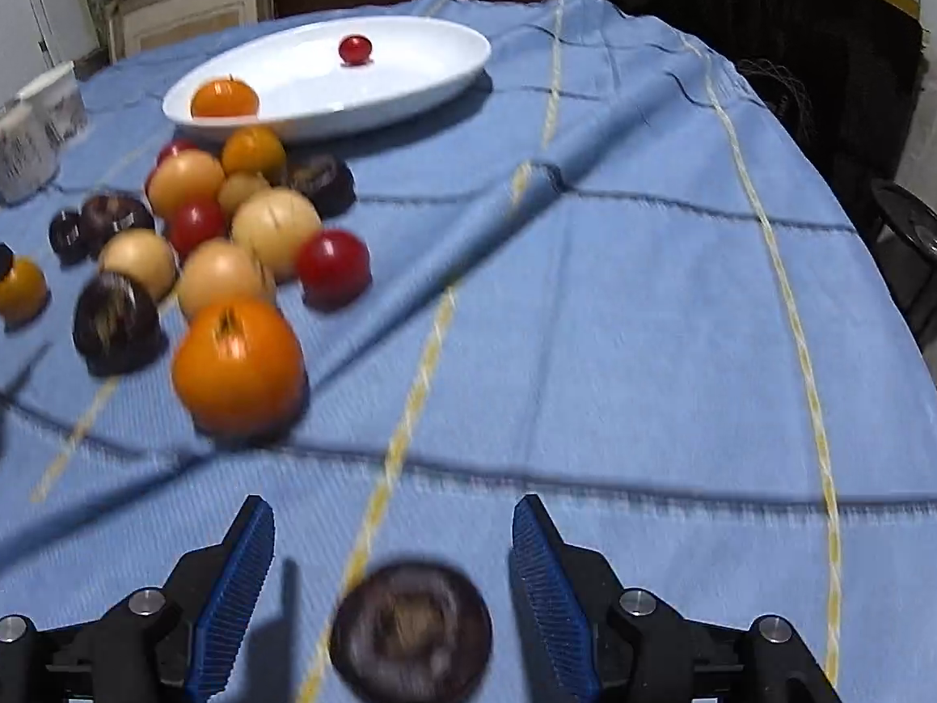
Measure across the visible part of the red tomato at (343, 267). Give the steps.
Real size ≈ 2.9 cm
Edge pixels: (298, 271), (369, 266)
Size in pixels = √((369 - 298)² + (271 - 266)²) = 71 px
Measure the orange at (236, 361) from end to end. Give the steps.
Real size ≈ 4.6 cm
Edge pixels: (226, 300), (249, 438)
Size in pixels = √((249 - 226)² + (438 - 300)²) = 140 px
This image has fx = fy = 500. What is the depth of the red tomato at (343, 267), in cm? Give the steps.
Distance from the camera = focal length × real size / size in pixels = 500 × 2.9 / 71 = 20.4 cm
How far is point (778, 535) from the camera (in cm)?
12.1
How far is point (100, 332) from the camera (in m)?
0.186
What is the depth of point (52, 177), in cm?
35.7
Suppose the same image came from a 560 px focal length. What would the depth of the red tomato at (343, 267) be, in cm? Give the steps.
Distance from the camera = focal length × real size / size in pixels = 560 × 2.9 / 71 = 22.9 cm
